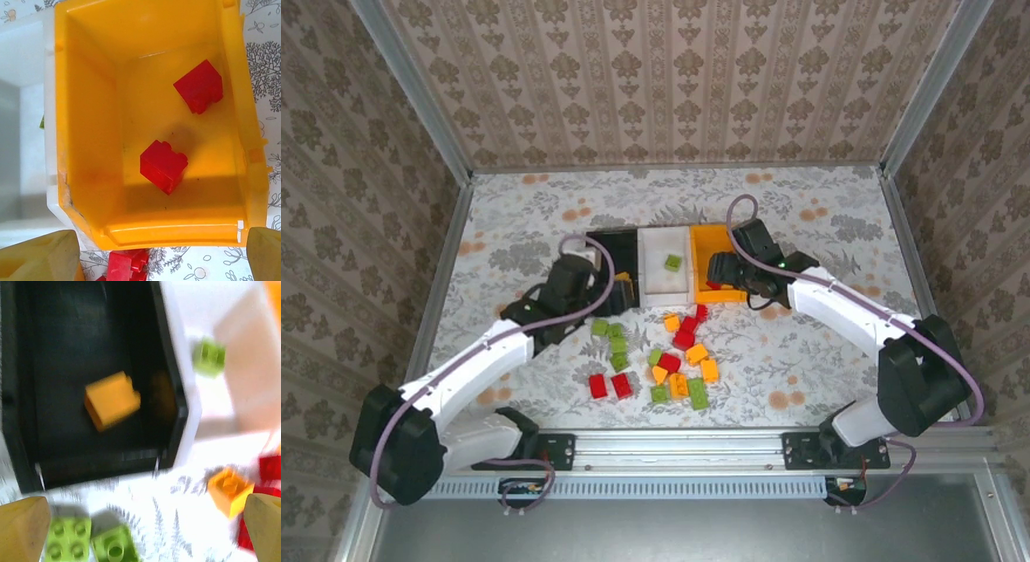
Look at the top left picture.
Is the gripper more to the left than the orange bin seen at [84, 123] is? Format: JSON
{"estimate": false}
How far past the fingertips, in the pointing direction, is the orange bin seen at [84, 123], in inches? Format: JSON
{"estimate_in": 3.6}
